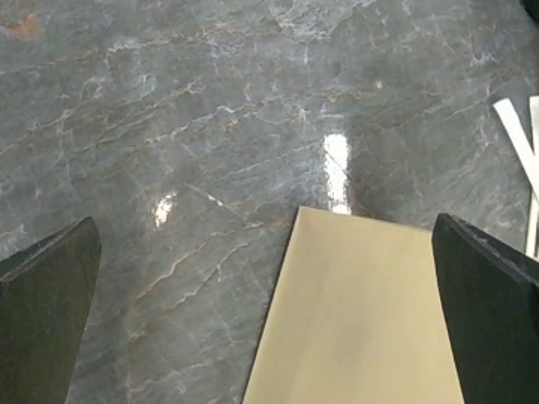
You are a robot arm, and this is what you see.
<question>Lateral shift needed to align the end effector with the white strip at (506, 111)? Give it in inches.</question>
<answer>8.5 to the right</answer>
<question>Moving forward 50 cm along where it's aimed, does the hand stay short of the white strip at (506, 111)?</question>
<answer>no</answer>
